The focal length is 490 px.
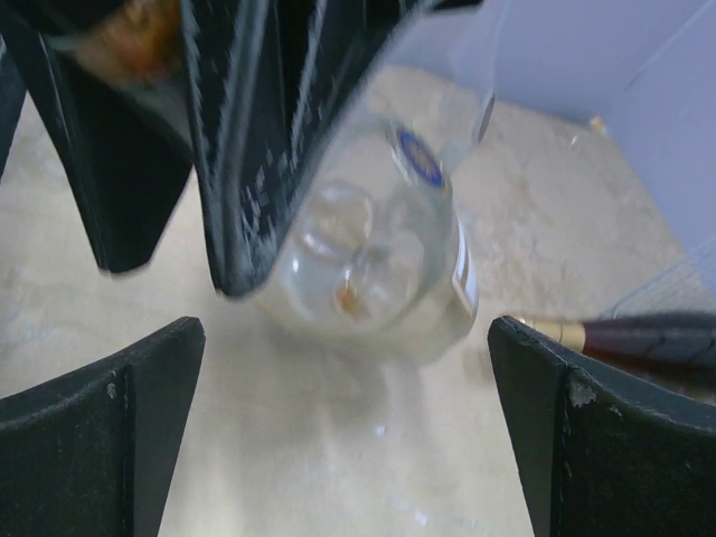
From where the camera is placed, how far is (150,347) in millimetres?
113

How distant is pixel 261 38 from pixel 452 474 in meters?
0.285

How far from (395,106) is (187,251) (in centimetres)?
30.0

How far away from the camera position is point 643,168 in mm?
679

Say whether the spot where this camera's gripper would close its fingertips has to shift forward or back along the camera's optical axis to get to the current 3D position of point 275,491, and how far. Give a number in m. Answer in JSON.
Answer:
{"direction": "forward", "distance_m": 0.106}

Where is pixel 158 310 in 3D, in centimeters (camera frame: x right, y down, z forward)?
(-11.8, 2.5, 28.5)

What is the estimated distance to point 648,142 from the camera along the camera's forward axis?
26.64 inches

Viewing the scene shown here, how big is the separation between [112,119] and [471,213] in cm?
38.8

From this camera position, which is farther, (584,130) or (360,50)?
(584,130)

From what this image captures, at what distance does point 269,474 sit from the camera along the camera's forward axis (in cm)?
25.8

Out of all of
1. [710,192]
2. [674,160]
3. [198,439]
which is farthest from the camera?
[674,160]

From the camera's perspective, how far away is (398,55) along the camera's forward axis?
0.595 m

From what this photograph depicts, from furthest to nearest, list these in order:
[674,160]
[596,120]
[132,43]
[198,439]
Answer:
[596,120], [674,160], [198,439], [132,43]

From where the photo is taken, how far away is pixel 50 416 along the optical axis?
7.4 cm

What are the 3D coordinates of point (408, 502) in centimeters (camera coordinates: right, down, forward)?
(3.0, 13.7, 28.1)

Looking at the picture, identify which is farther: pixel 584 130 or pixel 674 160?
pixel 584 130

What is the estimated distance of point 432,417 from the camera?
32.1cm

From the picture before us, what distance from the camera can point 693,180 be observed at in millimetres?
615

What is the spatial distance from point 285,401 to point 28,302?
0.151 meters

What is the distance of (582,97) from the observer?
718mm

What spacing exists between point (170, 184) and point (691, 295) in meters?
0.433

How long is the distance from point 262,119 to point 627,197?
641mm

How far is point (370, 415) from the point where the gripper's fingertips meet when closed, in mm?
171

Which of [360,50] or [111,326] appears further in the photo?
[111,326]

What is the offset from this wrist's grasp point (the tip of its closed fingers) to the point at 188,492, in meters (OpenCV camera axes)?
(-0.081, 0.094, 0.088)

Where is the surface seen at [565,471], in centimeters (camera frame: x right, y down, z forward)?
(4.2, 4.1, 9.8)

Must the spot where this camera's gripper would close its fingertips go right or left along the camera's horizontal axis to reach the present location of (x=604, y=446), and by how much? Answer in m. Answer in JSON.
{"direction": "right", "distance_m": 0.047}
